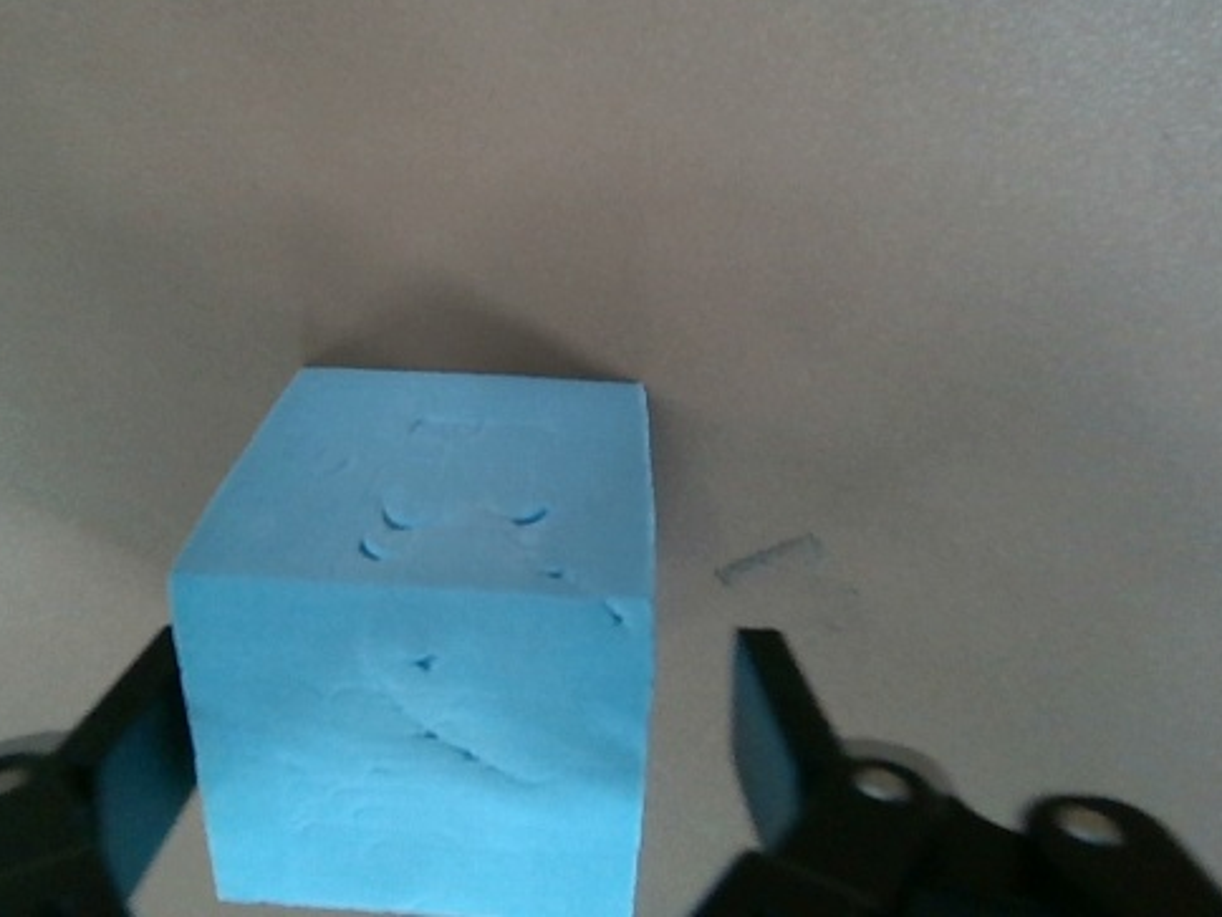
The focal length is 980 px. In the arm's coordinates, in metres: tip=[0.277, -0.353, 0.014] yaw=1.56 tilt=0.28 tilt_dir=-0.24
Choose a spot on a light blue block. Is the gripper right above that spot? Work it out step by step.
Light blue block: at (415, 574)
Where the gripper would land: (471, 691)
Gap right in the image ≈ -0.001 m
Gap up in the image ≈ 0.045 m
Image right, in the arm's axes = (cos(yaw), sin(yaw)) = (cos(1.56), sin(1.56)) = (0.011, 1.000)
Image up, in the arm's axes = (-sin(yaw), cos(yaw)) = (-1.000, 0.011)
Move = gap right × image right + gap up × image up = -0.001 × (0.011, 1.000) + 0.045 × (-1.000, 0.011) = (-0.045, -0.001) m
New position = tip + move = (0.277, -0.353) + (-0.045, -0.001) = (0.232, -0.354) m
Distance to move = √((-0.045)² + (-0.001)²) = 0.045 m
Lined up (within 0.02 m)? 0.045 ≥ 0.02, so no
